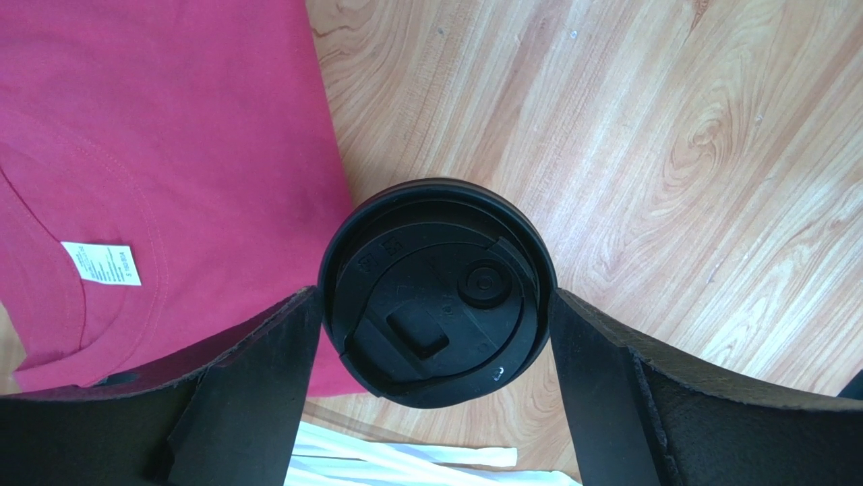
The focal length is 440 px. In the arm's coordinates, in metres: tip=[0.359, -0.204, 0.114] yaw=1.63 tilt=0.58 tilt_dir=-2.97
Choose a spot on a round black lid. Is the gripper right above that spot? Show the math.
Round black lid: at (439, 282)
Spot straight below the gripper: (435, 303)
Offset right in the picture ≈ 0.001 m
Offset up in the picture ≈ 0.008 m
Picture right, in the arm's axes = (cos(yaw), sin(yaw)) = (cos(1.63), sin(1.63)) = (-0.059, 0.998)
Picture up, in the arm's axes = (-sin(yaw), cos(yaw)) = (-0.998, -0.059)
Move = offset right * picture right + offset up * picture up = 0.001 * (-0.059, 0.998) + 0.008 * (-0.998, -0.059) = (-0.008, 0.001) m
Goal = tip + move = (0.359, -0.204) + (-0.008, 0.001) = (0.351, -0.203) m
Length of the move = sqrt((-0.008)^2 + 0.001^2) = 0.008 m
Lined up (within 0.02 m)? 0.008 < 0.02, so yes
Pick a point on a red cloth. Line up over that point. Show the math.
Red cloth: at (169, 152)
Spot straight below the gripper: (435, 303)
Offset right in the picture ≈ -0.142 m
Offset up in the picture ≈ 0.041 m
Picture right, in the arm's axes = (cos(yaw), sin(yaw)) = (cos(1.63), sin(1.63)) = (-0.059, 0.998)
Picture up, in the arm's axes = (-sin(yaw), cos(yaw)) = (-0.998, -0.059)
Move = offset right * picture right + offset up * picture up = -0.142 * (-0.059, 0.998) + 0.041 * (-0.998, -0.059) = (-0.033, -0.144) m
Goal = tip + move = (0.359, -0.204) + (-0.033, -0.144) = (0.326, -0.348) m
Length of the move = sqrt((-0.033)^2 + (-0.144)^2) = 0.148 m
Lined up before moving (within 0.02 m)? 0.148 >= 0.02, so no
